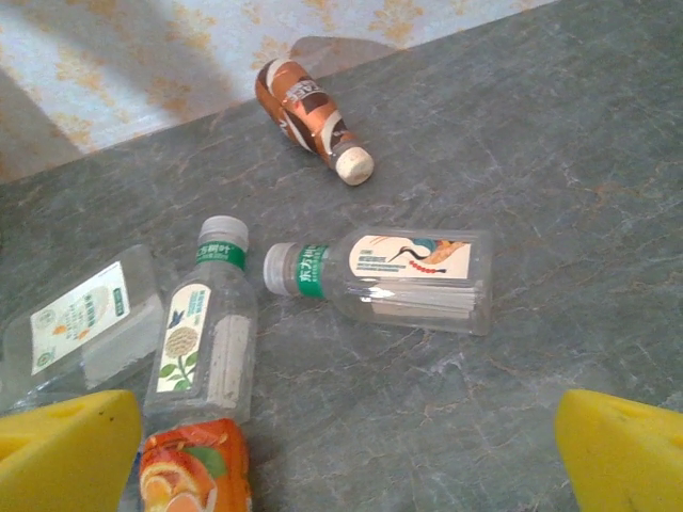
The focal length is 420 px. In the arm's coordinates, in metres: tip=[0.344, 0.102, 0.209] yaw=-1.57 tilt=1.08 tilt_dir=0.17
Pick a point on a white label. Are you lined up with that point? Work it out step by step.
White label: at (96, 304)
Spot straight below the gripper: (445, 487)
Error right in the image: about -0.253 m
Error up in the image: about 0.130 m
Image right, in the arm's axes = (cos(yaw), sin(yaw)) = (cos(-1.57), sin(-1.57)) = (0.001, -1.000)
Image up, in the arm's axes = (-sin(yaw), cos(yaw)) = (1.000, 0.001)
Move = error right * image right + error up * image up = -0.253 * (0.001, -1.000) + 0.130 * (1.000, 0.001) = (0.130, 0.253) m
Target = tip + move = (0.344, 0.102) + (0.130, 0.253) = (0.474, 0.355) m
Length of the move = sqrt(0.130^2 + 0.253^2) = 0.284 m
Lined up (within 0.02 m)? 0.284 >= 0.02, so no
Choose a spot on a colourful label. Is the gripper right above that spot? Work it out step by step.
Colourful label: at (188, 308)
Spot straight below the gripper: (445, 487)
Error right in the image: about -0.157 m
Error up in the image: about 0.109 m
Image right, in the arm's axes = (cos(yaw), sin(yaw)) = (cos(-1.57), sin(-1.57)) = (0.001, -1.000)
Image up, in the arm's axes = (-sin(yaw), cos(yaw)) = (1.000, 0.001)
Move = error right * image right + error up * image up = -0.157 * (0.001, -1.000) + 0.109 * (1.000, 0.001) = (0.109, 0.157) m
Target = tip + move = (0.344, 0.102) + (0.109, 0.157) = (0.453, 0.259) m
Length of the move = sqrt(0.109^2 + 0.157^2) = 0.191 m
Lined up (within 0.02 m)? 0.191 >= 0.02, so no
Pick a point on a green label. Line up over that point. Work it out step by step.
Green label: at (310, 266)
Spot straight below the gripper: (445, 487)
Error right in the image: about -0.071 m
Error up in the image: about 0.136 m
Image right, in the arm's axes = (cos(yaw), sin(yaw)) = (cos(-1.57), sin(-1.57)) = (0.001, -1.000)
Image up, in the arm's axes = (-sin(yaw), cos(yaw)) = (1.000, 0.001)
Move = error right * image right + error up * image up = -0.071 * (0.001, -1.000) + 0.136 * (1.000, 0.001) = (0.136, 0.071) m
Target = tip + move = (0.344, 0.102) + (0.136, 0.071) = (0.480, 0.173) m
Length of the move = sqrt(0.136^2 + 0.071^2) = 0.153 m
Lined up before moving (within 0.02 m)? 0.153 >= 0.02, so no
